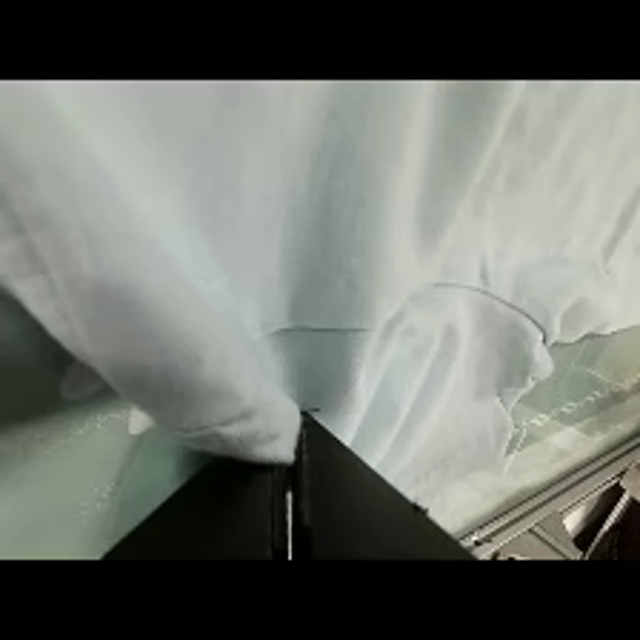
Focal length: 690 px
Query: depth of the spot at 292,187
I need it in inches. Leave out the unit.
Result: 6.0
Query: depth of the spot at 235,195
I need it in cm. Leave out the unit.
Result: 14.2
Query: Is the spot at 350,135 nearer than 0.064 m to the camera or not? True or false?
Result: false
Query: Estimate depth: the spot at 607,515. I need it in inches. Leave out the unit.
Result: 22.6
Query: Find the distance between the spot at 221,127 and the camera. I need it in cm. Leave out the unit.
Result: 12.9
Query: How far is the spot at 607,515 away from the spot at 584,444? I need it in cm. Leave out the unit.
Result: 17.0
